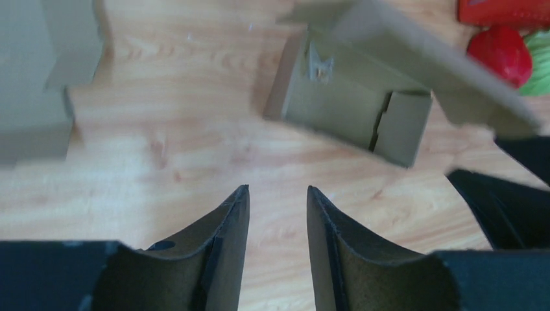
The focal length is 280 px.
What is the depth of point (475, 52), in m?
0.406
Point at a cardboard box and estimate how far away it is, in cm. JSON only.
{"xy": [365, 64], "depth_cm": 29.7}
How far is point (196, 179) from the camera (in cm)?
29.1
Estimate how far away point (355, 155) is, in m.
0.364
